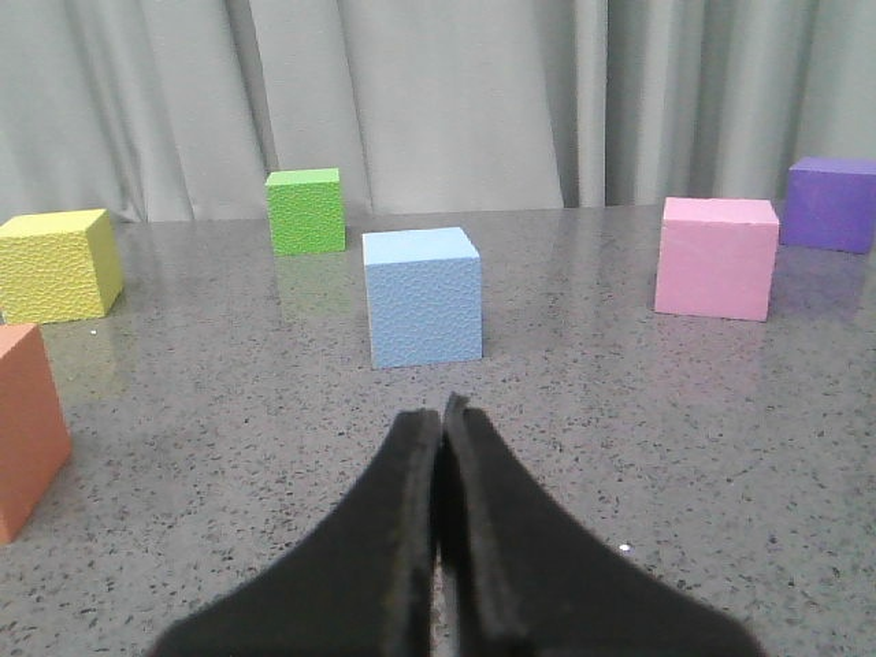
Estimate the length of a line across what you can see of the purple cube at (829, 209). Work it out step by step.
Actual size ~ 7.2 cm
Edges: (826, 248), (834, 158)
Apparent size = sqrt((834 - 826)**2 + (248 - 158)**2) = 90 px
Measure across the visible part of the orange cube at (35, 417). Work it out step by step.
Actual size ~ 7.2 cm
Edges: (35, 325), (35, 505)
Apparent size = 505 - 325 = 180 px
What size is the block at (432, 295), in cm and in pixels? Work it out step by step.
Actual size ~ 5.9 cm
Edges: (368, 301), (480, 291)
Apparent size = sqrt((480 - 368)**2 + (301 - 291)**2) = 112 px
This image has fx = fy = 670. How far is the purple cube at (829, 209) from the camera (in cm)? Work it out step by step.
Depth = focal length * actual size / apparent size = 670 * 7.2 / 90 = 53.6 cm
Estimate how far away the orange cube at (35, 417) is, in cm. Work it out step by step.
Depth = focal length * actual size / apparent size = 670 * 7.2 / 180 = 26.8 cm
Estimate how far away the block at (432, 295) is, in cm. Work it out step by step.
Depth = focal length * actual size / apparent size = 670 * 5.9 / 112 = 35.3 cm
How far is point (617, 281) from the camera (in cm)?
47.6
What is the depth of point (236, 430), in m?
0.312
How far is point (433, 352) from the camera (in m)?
0.364
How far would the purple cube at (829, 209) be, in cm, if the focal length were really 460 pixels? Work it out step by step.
Depth = focal length * actual size / apparent size = 460 * 7.2 / 90 = 36.8 cm
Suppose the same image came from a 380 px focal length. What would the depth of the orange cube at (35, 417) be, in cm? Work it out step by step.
Depth = focal length * actual size / apparent size = 380 * 7.2 / 180 = 15.2 cm
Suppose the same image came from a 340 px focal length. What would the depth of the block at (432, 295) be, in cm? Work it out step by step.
Depth = focal length * actual size / apparent size = 340 * 5.9 / 112 = 17.9 cm
